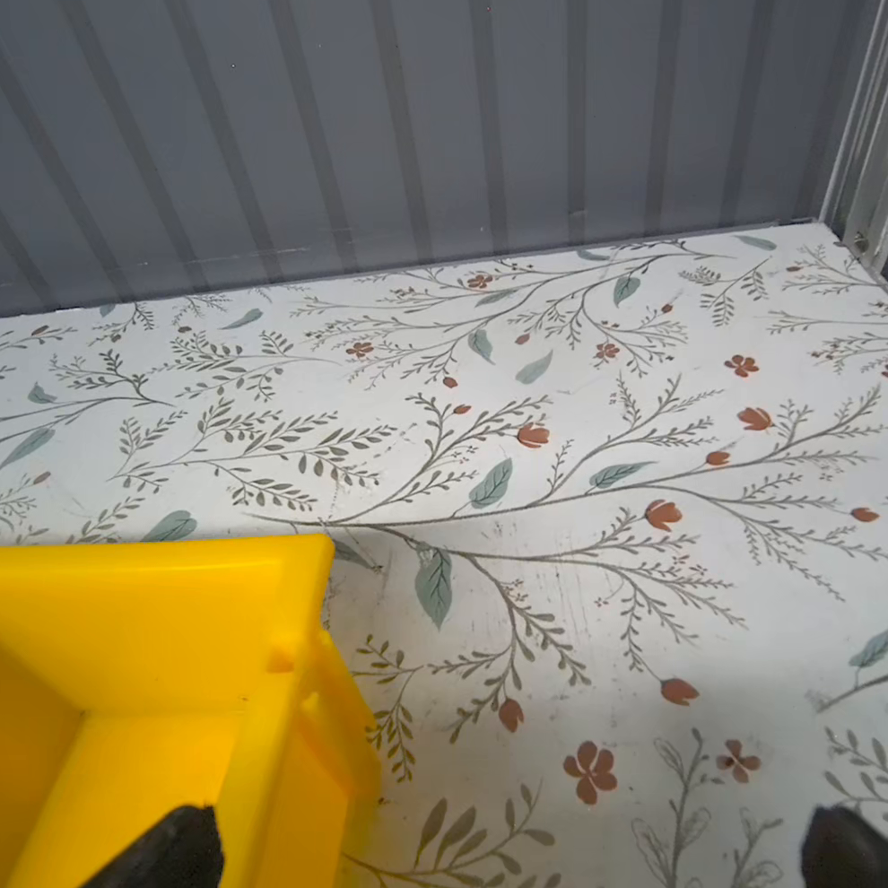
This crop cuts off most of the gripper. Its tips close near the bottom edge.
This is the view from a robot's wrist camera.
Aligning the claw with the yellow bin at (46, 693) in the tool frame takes 15.5 centimetres to the left and 5.3 centimetres down.
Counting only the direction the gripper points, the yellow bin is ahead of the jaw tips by 8.5 centimetres.
